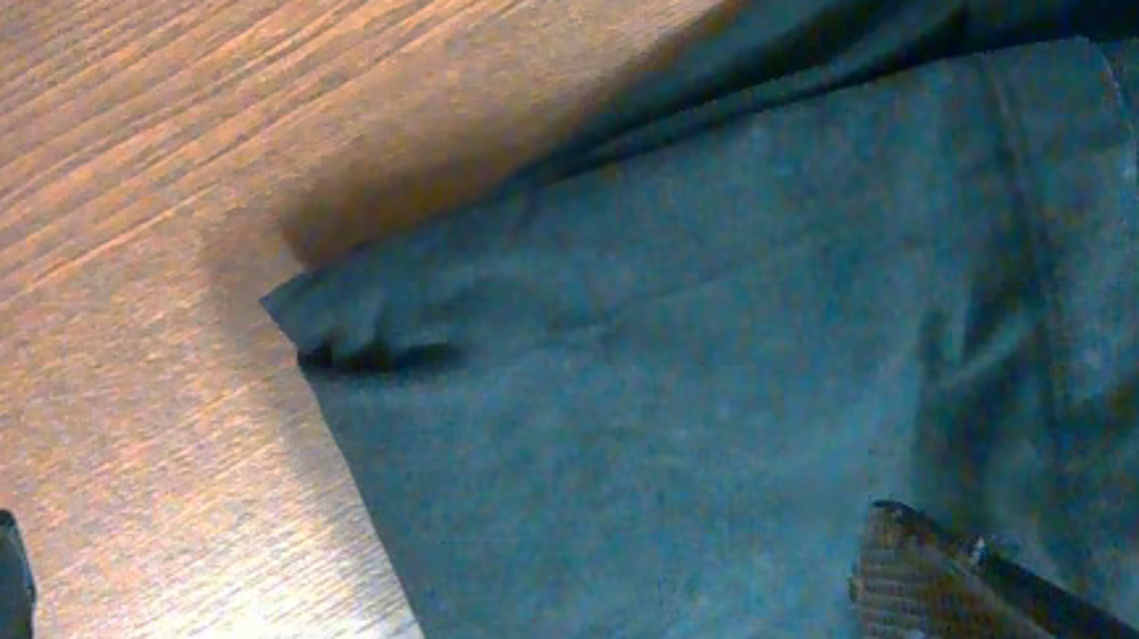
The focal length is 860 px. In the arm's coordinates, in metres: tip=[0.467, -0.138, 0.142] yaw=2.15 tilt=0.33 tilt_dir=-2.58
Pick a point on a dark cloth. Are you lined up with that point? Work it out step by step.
Dark cloth: at (887, 272)
Where the gripper would land: (442, 316)
Error right in the image ~ 0.112 m
Error up in the image ~ 0.014 m
Image right, in the arm's axes = (cos(yaw), sin(yaw)) = (cos(2.15), sin(2.15)) = (-0.547, 0.837)
Image up, in the arm's axes = (-sin(yaw), cos(yaw)) = (-0.837, -0.547)
Move = error right * image right + error up * image up = 0.112 * (-0.547, 0.837) + 0.014 * (-0.837, -0.547) = (-0.073, 0.086) m
Goal = tip + move = (0.467, -0.138) + (-0.073, 0.086) = (0.394, -0.052) m
Distance to move = sqrt((-0.073)**2 + 0.086**2) = 0.113 m
Lined up (within 0.02 m)? 0.113 >= 0.02, so no
